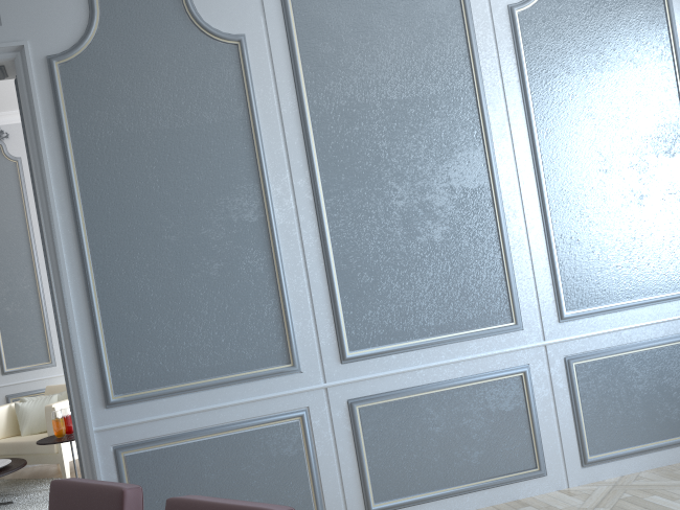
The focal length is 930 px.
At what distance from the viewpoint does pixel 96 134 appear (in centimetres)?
374

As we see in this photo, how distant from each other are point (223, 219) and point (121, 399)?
2.78 feet

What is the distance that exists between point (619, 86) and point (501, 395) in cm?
152

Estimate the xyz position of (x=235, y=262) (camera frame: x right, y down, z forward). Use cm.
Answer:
(-44, 3, 386)

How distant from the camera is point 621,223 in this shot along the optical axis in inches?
171

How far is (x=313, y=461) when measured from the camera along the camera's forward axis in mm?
3900

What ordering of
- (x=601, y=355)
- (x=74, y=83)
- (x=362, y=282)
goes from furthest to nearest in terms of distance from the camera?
(x=601, y=355) → (x=362, y=282) → (x=74, y=83)

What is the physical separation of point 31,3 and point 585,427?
3.00 metres

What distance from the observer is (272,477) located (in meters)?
3.85

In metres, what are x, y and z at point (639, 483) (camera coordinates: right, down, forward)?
(1.31, 1.00, 4.12)

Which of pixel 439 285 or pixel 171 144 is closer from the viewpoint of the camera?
pixel 171 144

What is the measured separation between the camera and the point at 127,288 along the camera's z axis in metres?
3.73

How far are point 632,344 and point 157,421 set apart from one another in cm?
218

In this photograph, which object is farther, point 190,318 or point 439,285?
point 439,285

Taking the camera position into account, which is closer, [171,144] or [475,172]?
[171,144]

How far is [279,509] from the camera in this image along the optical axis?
213cm

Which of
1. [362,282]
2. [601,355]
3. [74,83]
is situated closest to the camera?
[74,83]

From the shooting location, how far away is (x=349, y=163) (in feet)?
13.2

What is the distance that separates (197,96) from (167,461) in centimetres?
151

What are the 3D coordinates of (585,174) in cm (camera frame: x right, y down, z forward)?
(111, -37, 431)

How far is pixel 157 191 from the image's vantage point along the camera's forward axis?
3.79 meters

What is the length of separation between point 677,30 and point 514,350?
1.70 metres

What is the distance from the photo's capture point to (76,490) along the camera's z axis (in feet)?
9.11
